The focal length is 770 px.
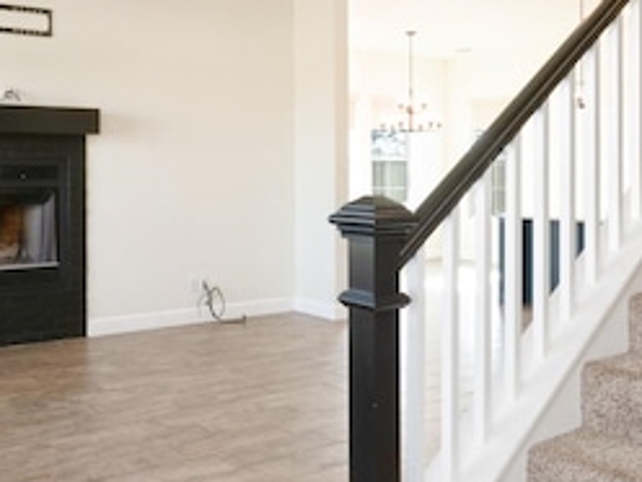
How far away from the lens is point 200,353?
5.19 m

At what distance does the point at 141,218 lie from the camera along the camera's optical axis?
5.89 metres

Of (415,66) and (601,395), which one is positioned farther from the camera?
(415,66)

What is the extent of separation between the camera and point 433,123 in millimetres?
11132

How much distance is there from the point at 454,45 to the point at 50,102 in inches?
240

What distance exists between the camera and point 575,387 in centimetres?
215

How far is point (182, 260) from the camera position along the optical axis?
6.13 meters

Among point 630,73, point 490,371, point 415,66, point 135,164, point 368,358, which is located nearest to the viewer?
point 368,358

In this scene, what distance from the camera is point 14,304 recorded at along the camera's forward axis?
5.23 meters

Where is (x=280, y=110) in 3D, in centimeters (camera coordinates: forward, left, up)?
(669, 38, 116)

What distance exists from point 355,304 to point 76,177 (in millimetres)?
4237

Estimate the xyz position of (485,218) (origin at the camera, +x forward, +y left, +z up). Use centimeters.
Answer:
(194, -38, 6)

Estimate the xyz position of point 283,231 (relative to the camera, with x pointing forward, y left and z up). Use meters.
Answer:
(6.77, 0.37, 0.09)

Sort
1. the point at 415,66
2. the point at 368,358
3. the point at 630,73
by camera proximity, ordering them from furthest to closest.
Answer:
the point at 415,66 → the point at 630,73 → the point at 368,358

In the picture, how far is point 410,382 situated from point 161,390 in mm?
2765

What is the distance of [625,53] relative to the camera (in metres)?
2.41

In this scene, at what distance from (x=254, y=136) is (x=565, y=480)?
496 centimetres

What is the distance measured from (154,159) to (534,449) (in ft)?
14.7

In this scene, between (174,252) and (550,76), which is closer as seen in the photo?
(550,76)

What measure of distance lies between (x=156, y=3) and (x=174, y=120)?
36.6 inches

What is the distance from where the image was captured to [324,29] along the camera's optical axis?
6.49m

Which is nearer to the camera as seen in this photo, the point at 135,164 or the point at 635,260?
the point at 635,260

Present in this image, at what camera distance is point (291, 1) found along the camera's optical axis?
22.0 ft
